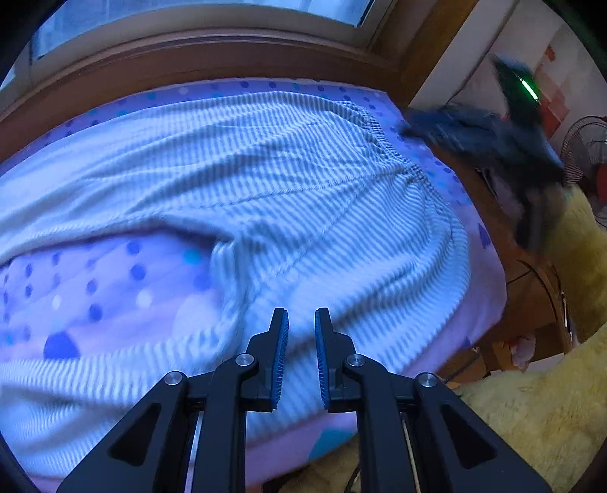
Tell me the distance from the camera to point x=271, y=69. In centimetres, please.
Roughly 27.0 centimeters from the viewpoint.
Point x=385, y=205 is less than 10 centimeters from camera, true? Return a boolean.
False
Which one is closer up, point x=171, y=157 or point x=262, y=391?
It looks like point x=262, y=391 is nearer.
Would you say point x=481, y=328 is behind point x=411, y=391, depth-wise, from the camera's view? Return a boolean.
True
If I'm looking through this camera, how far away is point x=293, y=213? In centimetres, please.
Around 19.3 centimeters.
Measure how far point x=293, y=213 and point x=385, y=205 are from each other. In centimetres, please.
Close to 10.0 centimeters.
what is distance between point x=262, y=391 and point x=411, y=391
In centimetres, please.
That's roughly 5.2 centimeters.
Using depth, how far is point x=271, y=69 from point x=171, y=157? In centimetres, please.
Looks like 22.1 centimeters.
